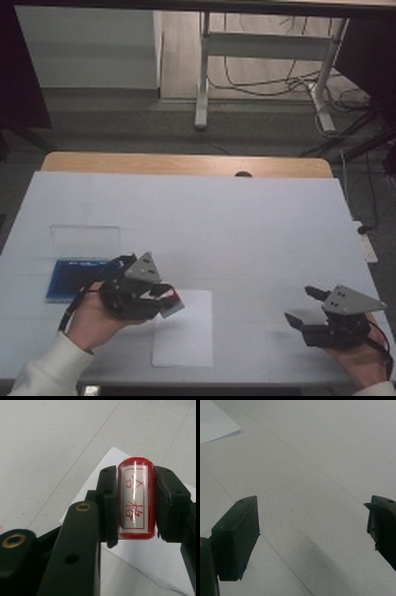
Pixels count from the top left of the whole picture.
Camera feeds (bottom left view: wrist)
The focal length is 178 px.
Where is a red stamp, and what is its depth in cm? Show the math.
Position in the image: (135, 499)
Edges: (135, 457), (135, 539)
Size in the image = 539 - 457 = 82 px
True size ≈ 4.8 cm
Depth = focal length × true size / size in the image = 178 × 4.8 / 82 = 10.4 cm
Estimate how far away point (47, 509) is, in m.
0.188
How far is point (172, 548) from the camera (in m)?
0.181
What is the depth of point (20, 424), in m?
0.226
